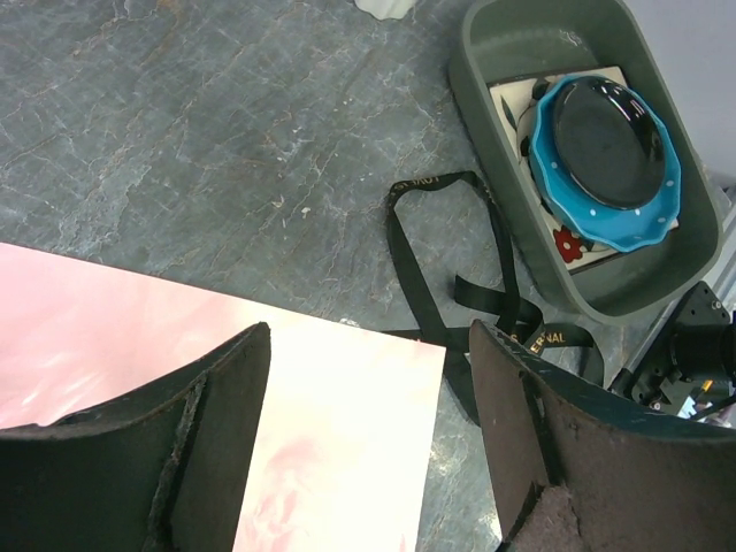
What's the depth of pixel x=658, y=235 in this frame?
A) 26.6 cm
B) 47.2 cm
B)

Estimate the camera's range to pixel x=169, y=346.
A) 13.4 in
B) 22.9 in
A)

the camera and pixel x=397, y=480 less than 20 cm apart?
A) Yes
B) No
B)

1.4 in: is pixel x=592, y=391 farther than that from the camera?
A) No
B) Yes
B)

